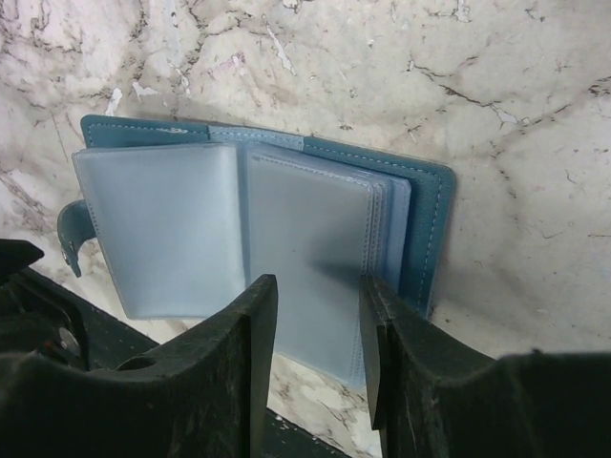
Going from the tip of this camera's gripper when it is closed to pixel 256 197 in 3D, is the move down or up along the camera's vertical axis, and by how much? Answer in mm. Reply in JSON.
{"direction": "up", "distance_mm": 32}

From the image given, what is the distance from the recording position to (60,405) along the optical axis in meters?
0.039

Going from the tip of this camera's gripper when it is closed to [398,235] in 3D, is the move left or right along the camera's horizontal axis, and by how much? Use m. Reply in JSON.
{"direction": "right", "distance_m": 0.027}

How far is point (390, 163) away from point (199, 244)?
0.096 metres

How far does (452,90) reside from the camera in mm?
120

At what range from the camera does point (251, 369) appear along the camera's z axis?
101 mm

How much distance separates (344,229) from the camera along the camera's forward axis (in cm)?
15.0

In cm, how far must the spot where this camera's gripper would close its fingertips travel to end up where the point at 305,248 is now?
1.9

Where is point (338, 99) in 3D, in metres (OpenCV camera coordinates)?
(0.012, -0.045, 0.144)

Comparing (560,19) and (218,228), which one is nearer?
(560,19)

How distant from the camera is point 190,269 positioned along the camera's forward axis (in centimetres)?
19.7

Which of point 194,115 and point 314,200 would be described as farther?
point 194,115

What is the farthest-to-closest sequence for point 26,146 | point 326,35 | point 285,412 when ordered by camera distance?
point 26,146, point 285,412, point 326,35

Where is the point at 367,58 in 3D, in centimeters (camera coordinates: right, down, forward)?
(2.0, -5.5, 13.2)

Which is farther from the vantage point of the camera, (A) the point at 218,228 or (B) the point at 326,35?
(A) the point at 218,228

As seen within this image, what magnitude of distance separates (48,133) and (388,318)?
0.269 metres

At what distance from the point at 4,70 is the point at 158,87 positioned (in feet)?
0.499

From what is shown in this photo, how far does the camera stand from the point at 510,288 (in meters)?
0.132

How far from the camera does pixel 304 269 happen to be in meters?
0.168

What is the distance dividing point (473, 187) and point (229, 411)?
95 mm

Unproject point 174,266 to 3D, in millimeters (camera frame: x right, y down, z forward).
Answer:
(-60, 17, 196)

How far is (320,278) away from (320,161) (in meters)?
0.046

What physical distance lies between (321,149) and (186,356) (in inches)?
3.79

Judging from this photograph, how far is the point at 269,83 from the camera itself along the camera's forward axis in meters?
0.159

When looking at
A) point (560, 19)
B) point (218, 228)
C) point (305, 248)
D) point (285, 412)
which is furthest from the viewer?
point (285, 412)

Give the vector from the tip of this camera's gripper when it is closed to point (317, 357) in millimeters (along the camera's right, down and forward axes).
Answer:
(0, 38, 35)

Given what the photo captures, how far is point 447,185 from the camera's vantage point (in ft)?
0.428
